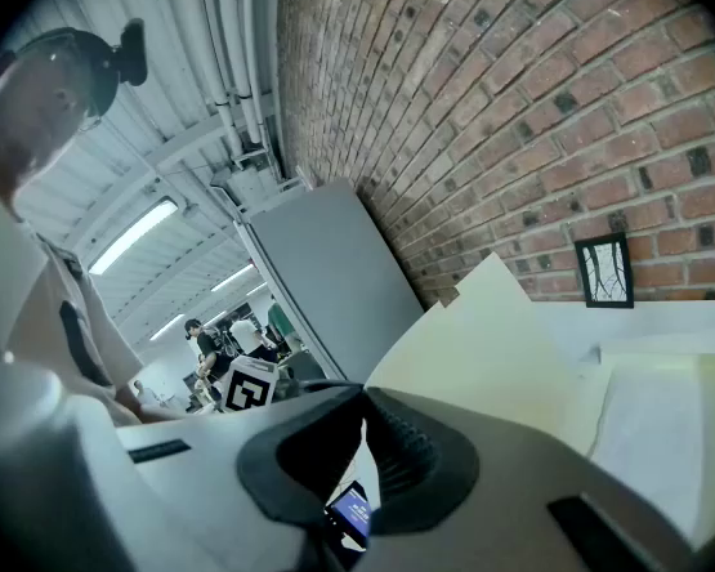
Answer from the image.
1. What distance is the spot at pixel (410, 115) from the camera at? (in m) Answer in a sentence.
Seen from the camera, the spot at pixel (410, 115) lies at a depth of 0.5 m.
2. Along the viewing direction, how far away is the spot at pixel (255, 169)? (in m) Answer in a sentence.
Relative to the camera, the spot at pixel (255, 169) sits at a depth of 1.8 m.
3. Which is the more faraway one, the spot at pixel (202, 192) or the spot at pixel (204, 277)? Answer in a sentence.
Of the spot at pixel (202, 192) and the spot at pixel (204, 277), the camera is farther from the spot at pixel (204, 277).
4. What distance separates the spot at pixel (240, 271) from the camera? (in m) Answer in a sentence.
The estimated depth of the spot at pixel (240, 271) from the camera is 3.9 m.
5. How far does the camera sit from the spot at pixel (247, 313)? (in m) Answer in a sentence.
The spot at pixel (247, 313) has a depth from the camera of 3.9 m.
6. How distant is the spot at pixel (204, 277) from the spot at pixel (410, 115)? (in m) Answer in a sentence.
The spot at pixel (410, 115) and the spot at pixel (204, 277) sit about 4.8 m from each other.
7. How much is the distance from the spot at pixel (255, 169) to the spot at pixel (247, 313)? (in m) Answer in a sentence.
Measured in 3D, the distance from the spot at pixel (255, 169) to the spot at pixel (247, 313) is 3.1 m.
